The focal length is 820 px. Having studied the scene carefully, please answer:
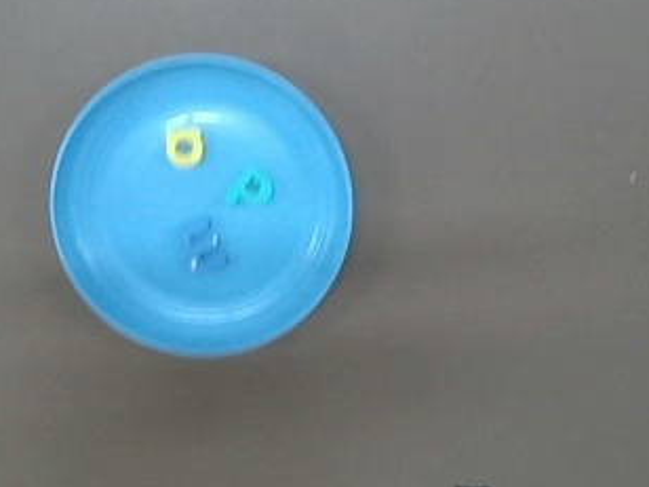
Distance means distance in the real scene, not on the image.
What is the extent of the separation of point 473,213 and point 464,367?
0.110 metres

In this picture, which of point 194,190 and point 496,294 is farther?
point 496,294

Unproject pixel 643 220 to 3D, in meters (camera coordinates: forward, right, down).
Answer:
(0.576, 0.218, -0.017)

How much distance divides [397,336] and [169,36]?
25.7cm

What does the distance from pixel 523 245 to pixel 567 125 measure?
3.40 inches

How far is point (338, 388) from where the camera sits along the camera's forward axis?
584 millimetres

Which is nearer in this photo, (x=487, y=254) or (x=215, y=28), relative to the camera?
(x=215, y=28)

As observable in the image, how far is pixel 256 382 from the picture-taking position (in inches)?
22.78

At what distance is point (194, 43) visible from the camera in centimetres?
52.7

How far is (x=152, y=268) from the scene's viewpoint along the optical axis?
0.546 m

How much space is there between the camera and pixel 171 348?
0.546 m

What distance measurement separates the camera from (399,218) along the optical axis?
1.845 feet

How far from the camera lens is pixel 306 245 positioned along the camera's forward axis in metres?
0.550

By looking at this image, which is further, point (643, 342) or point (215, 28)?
point (643, 342)

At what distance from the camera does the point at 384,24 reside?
0.534m

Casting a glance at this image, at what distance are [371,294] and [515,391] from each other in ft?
0.412

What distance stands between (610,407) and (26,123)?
453mm

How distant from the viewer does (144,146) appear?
20.85 inches

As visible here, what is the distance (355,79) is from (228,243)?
0.138m

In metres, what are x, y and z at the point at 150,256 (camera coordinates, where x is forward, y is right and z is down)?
(0.545, -0.117, 0.008)

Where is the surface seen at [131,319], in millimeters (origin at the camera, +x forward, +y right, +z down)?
(544, -130, 51)
